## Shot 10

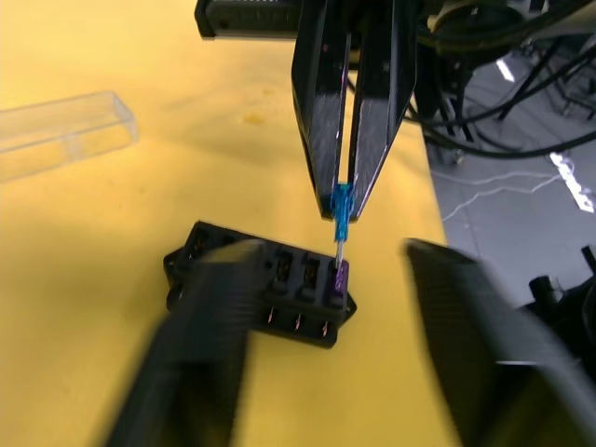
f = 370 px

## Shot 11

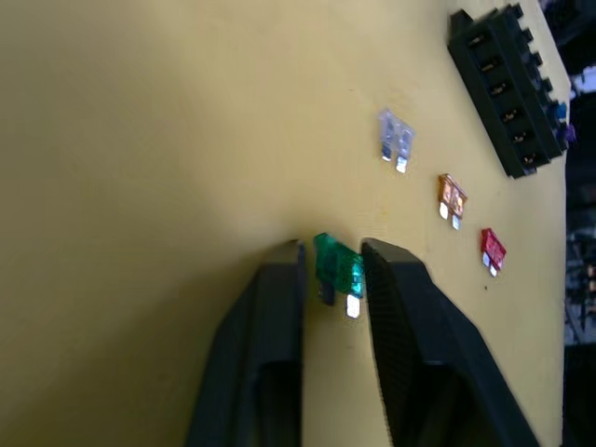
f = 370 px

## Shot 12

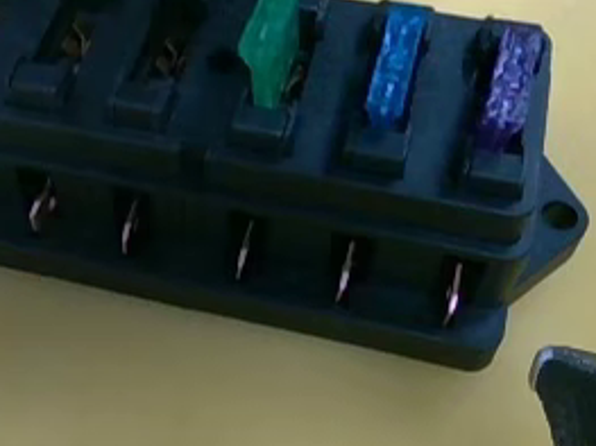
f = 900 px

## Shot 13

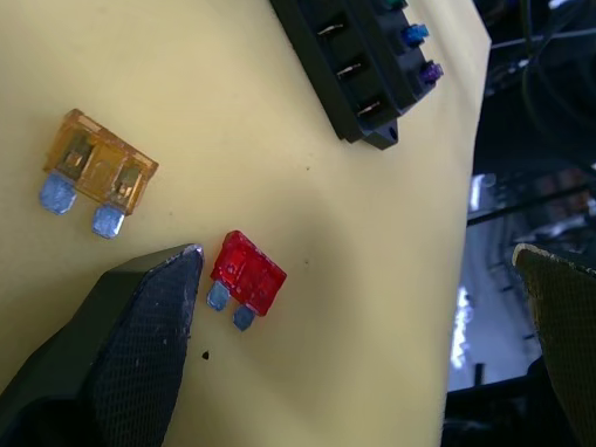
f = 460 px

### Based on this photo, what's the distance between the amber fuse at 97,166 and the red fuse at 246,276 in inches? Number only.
1.6

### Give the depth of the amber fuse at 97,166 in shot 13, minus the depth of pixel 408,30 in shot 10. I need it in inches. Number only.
-0.9

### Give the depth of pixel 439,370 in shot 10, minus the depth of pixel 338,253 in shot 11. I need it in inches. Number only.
-1.0

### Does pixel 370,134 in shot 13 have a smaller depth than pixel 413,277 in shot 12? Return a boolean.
false

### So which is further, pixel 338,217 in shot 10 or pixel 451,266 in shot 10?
pixel 338,217 in shot 10

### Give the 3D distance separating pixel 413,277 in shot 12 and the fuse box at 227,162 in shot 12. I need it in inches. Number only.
1.3

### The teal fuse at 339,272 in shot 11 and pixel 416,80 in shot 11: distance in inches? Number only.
4.7

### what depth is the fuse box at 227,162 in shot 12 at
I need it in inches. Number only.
5.0

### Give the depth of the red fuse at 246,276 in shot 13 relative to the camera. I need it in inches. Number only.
4.3

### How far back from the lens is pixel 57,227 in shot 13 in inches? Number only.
3.3

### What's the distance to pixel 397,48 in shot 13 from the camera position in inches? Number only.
6.3

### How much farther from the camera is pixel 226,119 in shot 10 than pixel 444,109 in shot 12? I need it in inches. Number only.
6.4

